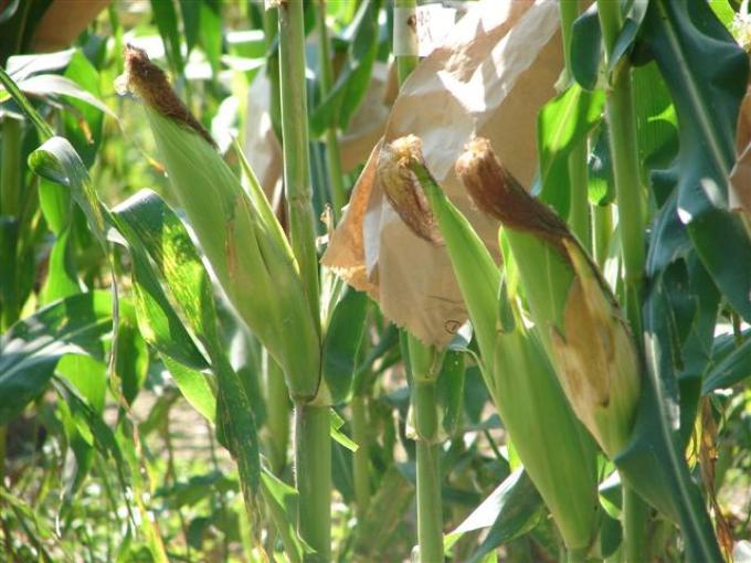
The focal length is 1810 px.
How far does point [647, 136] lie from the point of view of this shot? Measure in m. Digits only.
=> 1.3
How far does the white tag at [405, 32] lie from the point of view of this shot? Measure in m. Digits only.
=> 1.3
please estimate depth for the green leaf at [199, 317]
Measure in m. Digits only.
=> 1.3
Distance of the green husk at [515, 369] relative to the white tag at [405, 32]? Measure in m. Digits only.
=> 0.3
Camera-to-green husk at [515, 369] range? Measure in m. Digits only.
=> 1.2
